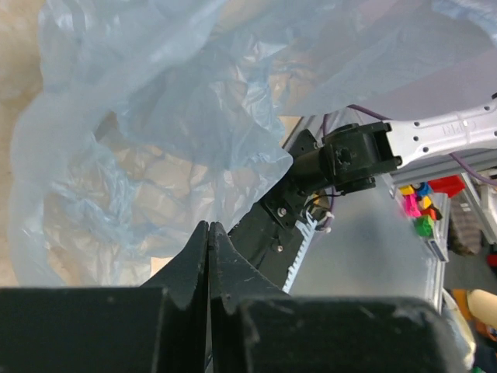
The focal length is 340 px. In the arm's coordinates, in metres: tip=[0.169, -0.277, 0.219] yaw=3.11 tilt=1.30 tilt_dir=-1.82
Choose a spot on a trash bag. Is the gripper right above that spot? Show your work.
Trash bag: at (109, 202)
Where the gripper would land: (71, 270)
Error right in the picture: about 0.018 m
Error up in the picture: about 0.062 m
Picture right, in the arm's axes = (cos(yaw), sin(yaw)) = (cos(3.11), sin(3.11)) = (-1.000, 0.032)
Picture up, in the arm's axes = (-sin(yaw), cos(yaw)) = (-0.032, -1.000)
Move = error right * picture right + error up * picture up = 0.018 * (-1.000, 0.032) + 0.062 * (-0.032, -1.000) = (-0.020, -0.061) m
Goal = tip + move = (0.169, -0.277) + (-0.020, -0.061) = (0.149, -0.338) m
Length of the move = sqrt((-0.020)^2 + (-0.061)^2) = 0.064 m
Lined up (within 0.02 m)? 0.064 >= 0.02, so no
